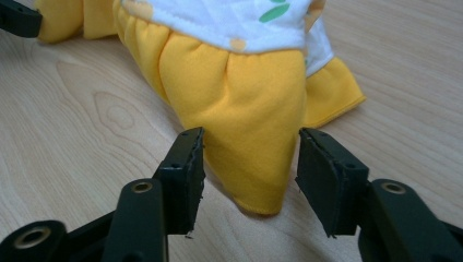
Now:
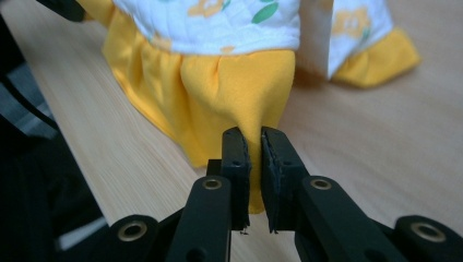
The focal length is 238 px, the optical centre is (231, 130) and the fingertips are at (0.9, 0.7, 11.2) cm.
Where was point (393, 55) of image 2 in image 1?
[334, 89]
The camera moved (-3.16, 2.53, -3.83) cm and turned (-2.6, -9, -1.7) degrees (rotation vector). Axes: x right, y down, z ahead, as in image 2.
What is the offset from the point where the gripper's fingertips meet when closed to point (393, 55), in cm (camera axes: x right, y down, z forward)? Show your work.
Same point in image 1: (334, 89)
Lens distortion: small
With the camera's turn undone = (334, 89) rotated by (2.6, 9, 1.7) degrees = (385, 78)
Shift in y = 78 - 55 = 23 px
Pixels from centre = 78 - 130 = -52 px
Depth = (focal length * move down - pixels from centre * move ahead) / shift = (238 * 2.53 - (-52) * (-3.83)) / 23 = (602.14 - 199.16) / 23 = 402.98 / 23 = 17.5 cm
Right of the camera: about 12.1 cm
Down from the camera: about -5.6 cm
Offset = (right, down, depth) - fingertips = (12.1, -5.6, 17.5) - (0.9, 0.7, 11.2) = (11.2, -6.3, 6.3) cm
Would the fingertips close on that exact spot? no
